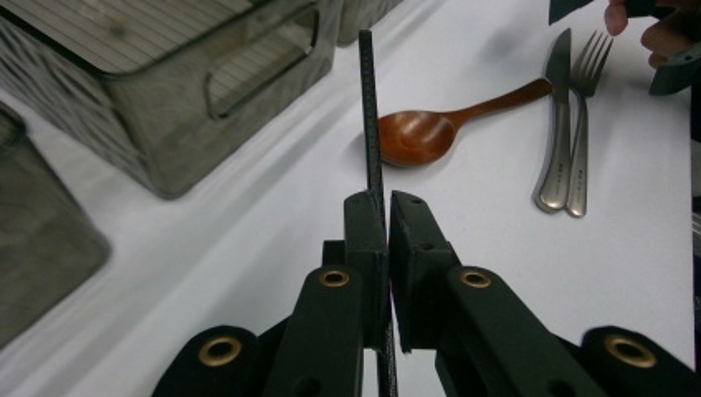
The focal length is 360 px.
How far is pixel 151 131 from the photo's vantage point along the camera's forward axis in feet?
0.47

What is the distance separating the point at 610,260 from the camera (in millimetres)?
208

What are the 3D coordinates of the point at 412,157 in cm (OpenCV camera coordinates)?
(3.6, -2.4, 20.8)

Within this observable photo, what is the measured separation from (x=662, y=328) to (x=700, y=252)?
0.234 feet

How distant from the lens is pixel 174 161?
163mm

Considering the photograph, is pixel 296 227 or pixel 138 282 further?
pixel 296 227

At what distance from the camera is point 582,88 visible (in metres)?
0.29

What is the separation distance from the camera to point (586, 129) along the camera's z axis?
26.3 cm

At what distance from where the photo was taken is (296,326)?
5.8cm

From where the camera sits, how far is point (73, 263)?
14.3 centimetres

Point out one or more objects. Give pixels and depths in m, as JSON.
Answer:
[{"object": "thin black stick", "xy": [369, 116], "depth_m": 0.131}, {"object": "steel knife", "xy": [561, 133], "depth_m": 0.255}, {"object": "wooden spoon", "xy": [430, 131], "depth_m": 0.218}]

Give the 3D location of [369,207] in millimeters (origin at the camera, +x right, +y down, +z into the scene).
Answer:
(5, 2, 97)

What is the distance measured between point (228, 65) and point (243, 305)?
0.11 metres

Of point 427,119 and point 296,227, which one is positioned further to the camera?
point 427,119

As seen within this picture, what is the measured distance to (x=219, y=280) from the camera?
0.16 meters

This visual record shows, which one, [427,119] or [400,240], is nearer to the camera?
[400,240]

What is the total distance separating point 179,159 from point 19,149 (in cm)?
6.5

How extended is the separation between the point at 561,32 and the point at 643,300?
0.865ft
